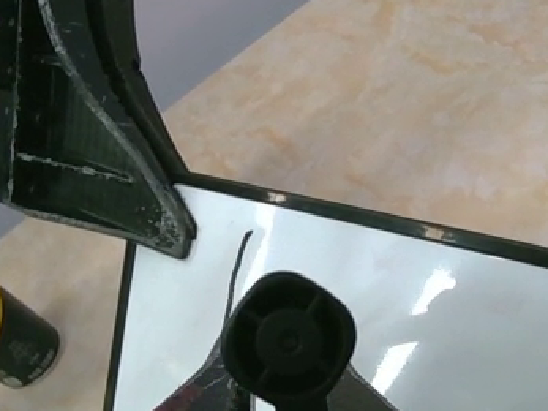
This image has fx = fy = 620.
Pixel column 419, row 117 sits 50 centimeters from the camera.
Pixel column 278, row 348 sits 9 centimeters from the camera.
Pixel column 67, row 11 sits 24 centimeters from the camera.
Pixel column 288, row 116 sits 57 centimeters from the camera.
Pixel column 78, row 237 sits 58 centimeters from the camera.
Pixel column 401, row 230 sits 19 centimeters from the camera.
